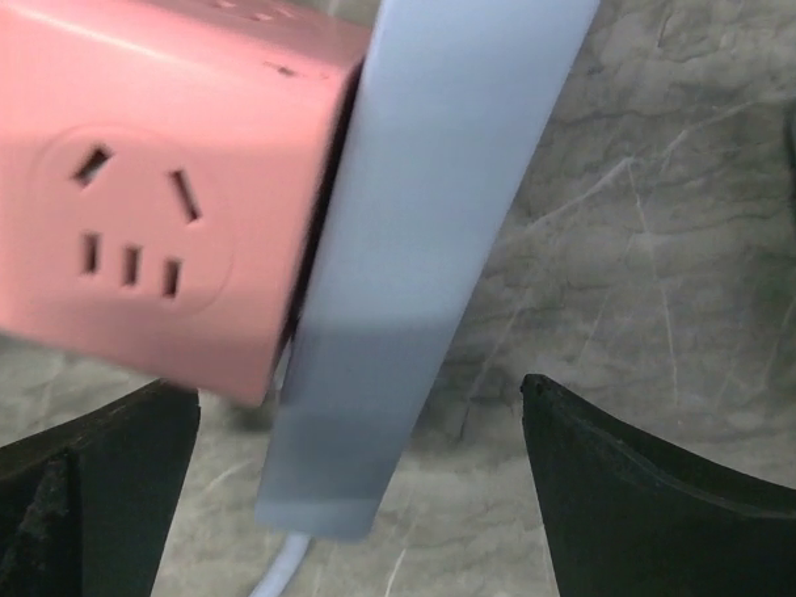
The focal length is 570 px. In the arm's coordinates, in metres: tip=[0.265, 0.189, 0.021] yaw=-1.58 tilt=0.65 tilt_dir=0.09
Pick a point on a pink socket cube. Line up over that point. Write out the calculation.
Pink socket cube: pixel (117, 171)
Going straight down, the gripper lands at: (358, 383)
Error right in the image ≈ -0.025 m
Error up in the image ≈ 0.053 m
Image right, in the arm's axes = (cos(yaw), sin(yaw)) = (cos(-1.58), sin(-1.58)) = (-0.009, -1.000)
Image up, in the arm's axes = (-sin(yaw), cos(yaw)) = (1.000, -0.009)
Move = error right × image right + error up × image up = -0.025 × (-0.009, -1.000) + 0.053 × (1.000, -0.009) = (0.053, 0.025) m
Target = tip + move = (0.265, 0.189) + (0.053, 0.025) = (0.318, 0.214) m
Distance to move = √(0.053² + 0.025²) = 0.059 m
Lined up to begin with (within 0.02 m)? 0.059 ≥ 0.02, so no
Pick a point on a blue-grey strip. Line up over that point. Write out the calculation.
Blue-grey strip: pixel (417, 261)
Going straight down, the gripper lands at: (358, 383)
Error right in the image ≈ 0.017 m
Error up in the image ≈ 0.038 m
Image right, in the arm's axes = (cos(yaw), sin(yaw)) = (cos(-1.58), sin(-1.58)) = (-0.009, -1.000)
Image up, in the arm's axes = (-sin(yaw), cos(yaw)) = (1.000, -0.009)
Move = error right × image right + error up × image up = 0.017 × (-0.009, -1.000) + 0.038 × (1.000, -0.009) = (0.038, -0.017) m
Target = tip + move = (0.265, 0.189) + (0.038, -0.017) = (0.303, 0.172) m
Distance to move = √(0.038² + (-0.017)²) = 0.042 m
Lined up to begin with (within 0.02 m)? 0.042 ≥ 0.02, so no
